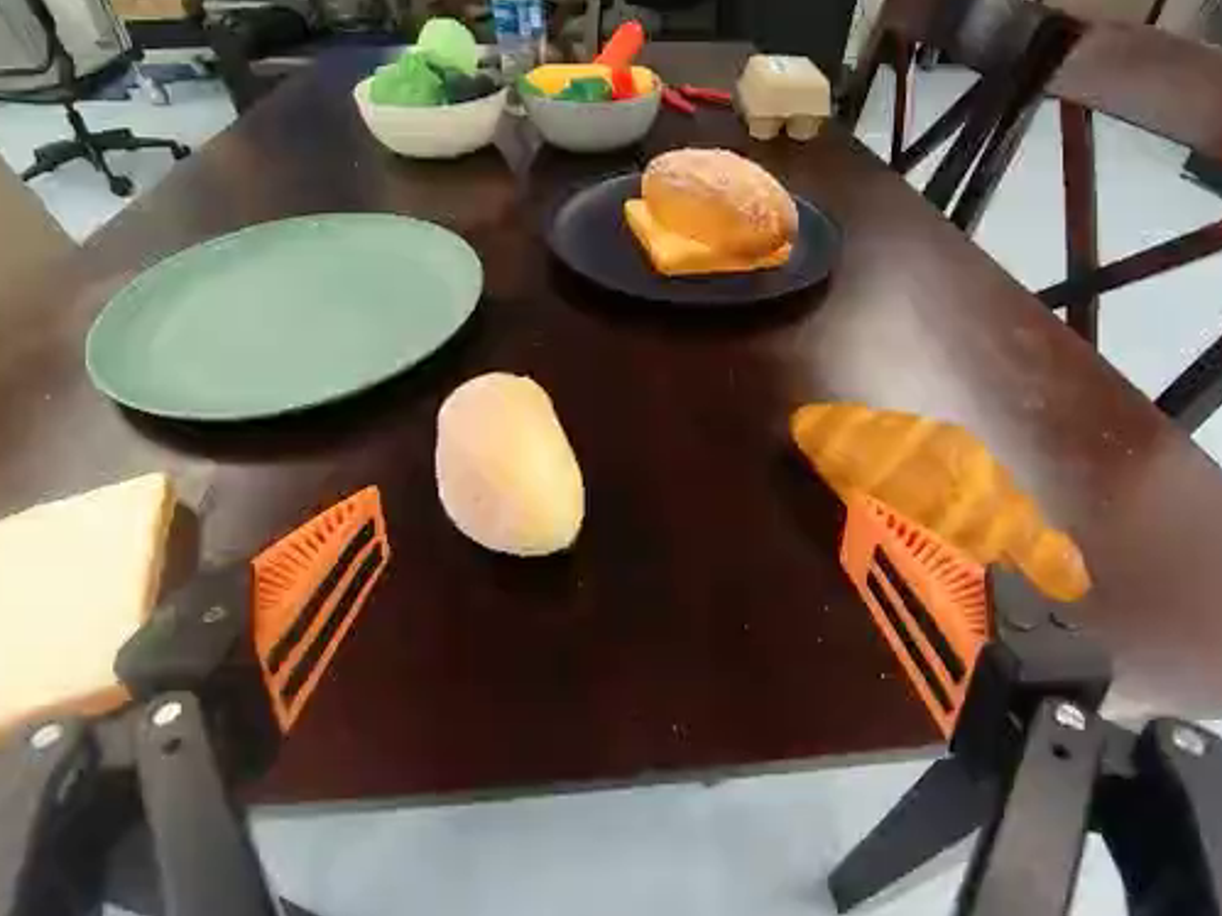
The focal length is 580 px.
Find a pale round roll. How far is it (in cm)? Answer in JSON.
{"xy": [708, 197], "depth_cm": 42.7}
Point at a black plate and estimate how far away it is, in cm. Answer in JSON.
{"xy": [588, 238], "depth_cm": 49.5}
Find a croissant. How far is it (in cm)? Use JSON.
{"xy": [926, 466], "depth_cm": 26.2}
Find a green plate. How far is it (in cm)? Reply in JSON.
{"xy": [285, 317], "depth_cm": 41.2}
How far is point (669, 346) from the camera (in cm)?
39.7
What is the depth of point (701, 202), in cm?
43.4
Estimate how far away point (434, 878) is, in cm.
71.1
